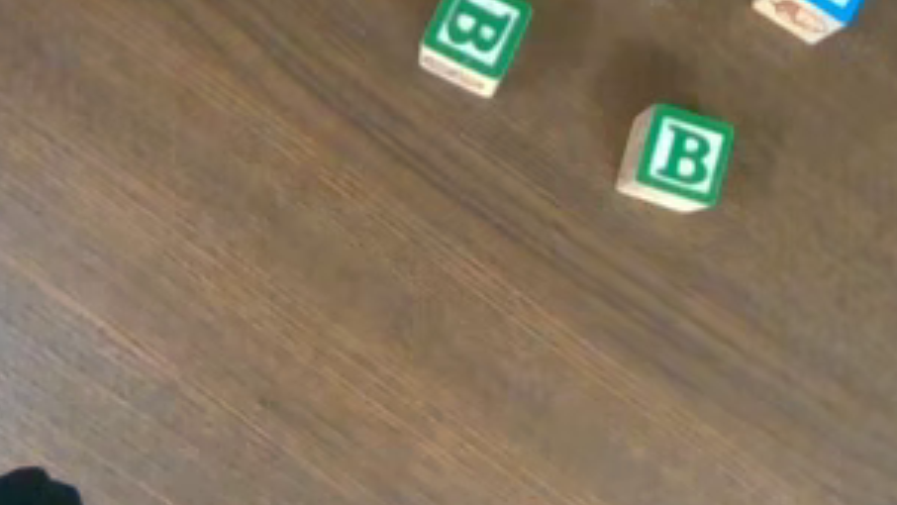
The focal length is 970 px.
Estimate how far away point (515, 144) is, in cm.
36.2
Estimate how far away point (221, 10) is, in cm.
35.1
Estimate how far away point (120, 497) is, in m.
0.33
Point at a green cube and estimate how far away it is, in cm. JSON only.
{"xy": [479, 25], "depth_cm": 33.4}
